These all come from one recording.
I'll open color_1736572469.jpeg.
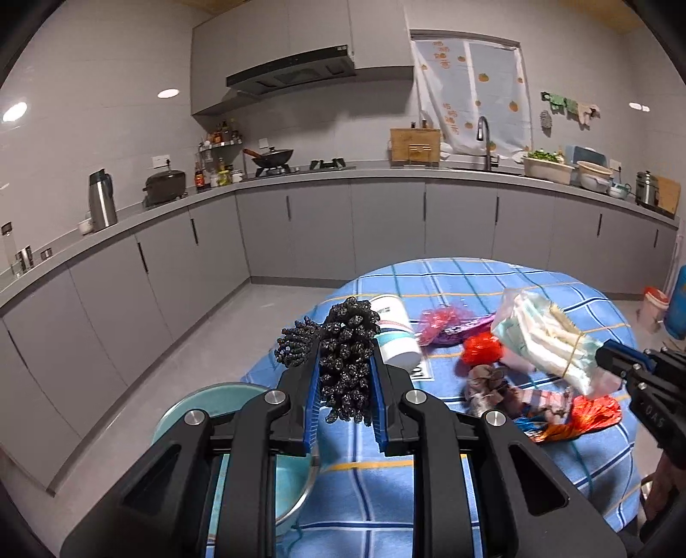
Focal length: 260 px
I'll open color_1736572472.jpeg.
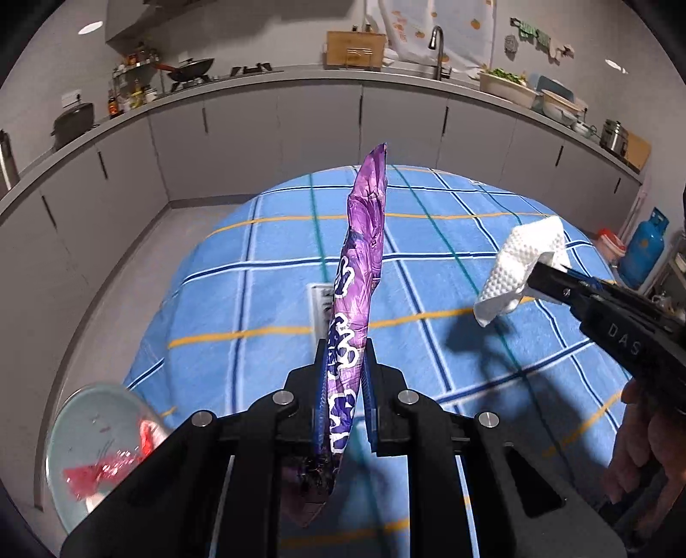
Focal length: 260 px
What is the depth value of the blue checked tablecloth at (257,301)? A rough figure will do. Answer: 0.2 m
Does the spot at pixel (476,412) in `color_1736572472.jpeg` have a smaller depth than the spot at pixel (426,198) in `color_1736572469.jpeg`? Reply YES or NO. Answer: YES
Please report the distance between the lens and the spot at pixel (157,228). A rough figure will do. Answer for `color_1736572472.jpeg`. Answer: 1.4 m
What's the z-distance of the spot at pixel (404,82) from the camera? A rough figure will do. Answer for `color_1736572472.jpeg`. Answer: 1.0 m
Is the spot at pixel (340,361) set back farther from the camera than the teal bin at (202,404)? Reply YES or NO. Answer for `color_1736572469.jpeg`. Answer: NO
